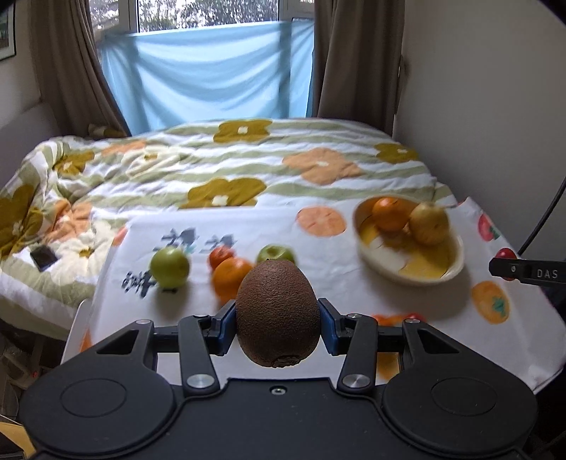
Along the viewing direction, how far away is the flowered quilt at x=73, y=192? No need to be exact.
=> Roughly 81 centimeters.
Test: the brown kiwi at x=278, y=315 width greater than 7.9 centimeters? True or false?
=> false
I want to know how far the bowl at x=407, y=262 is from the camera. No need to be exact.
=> Approximately 36 centimeters.
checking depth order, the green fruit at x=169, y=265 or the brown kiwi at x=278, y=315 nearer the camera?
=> The nearer one is the brown kiwi.
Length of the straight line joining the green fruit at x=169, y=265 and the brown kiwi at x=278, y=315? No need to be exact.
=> About 23 centimeters, straight-line.
